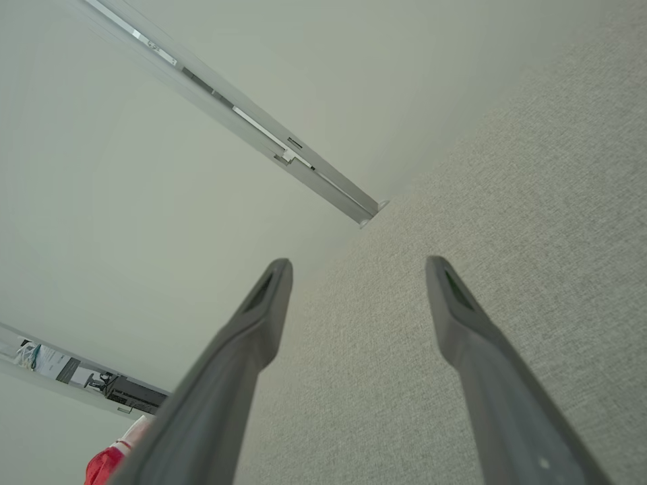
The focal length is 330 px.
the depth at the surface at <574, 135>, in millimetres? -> 230 millimetres
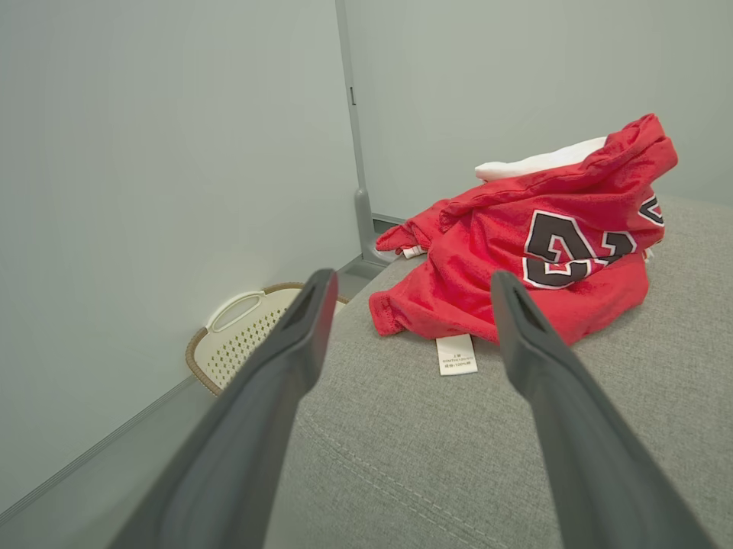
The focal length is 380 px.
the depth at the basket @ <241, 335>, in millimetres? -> 678 millimetres
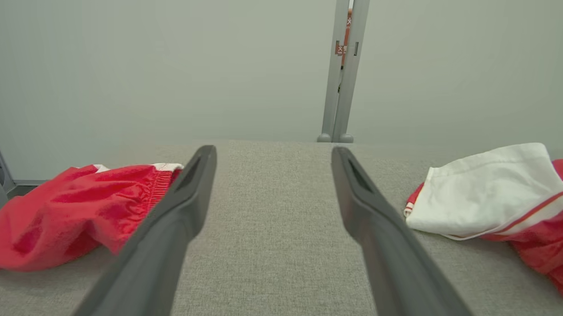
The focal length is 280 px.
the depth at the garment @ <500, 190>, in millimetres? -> 266 millimetres
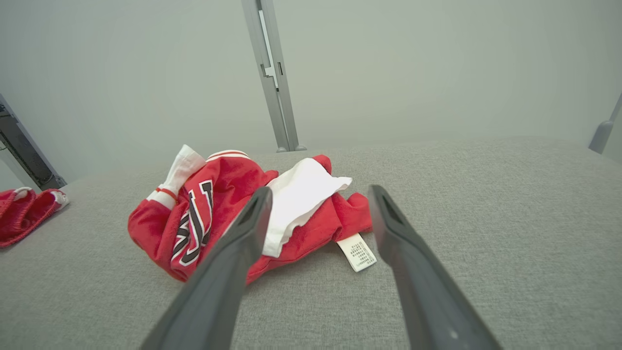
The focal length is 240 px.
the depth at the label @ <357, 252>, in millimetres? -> 215 millimetres
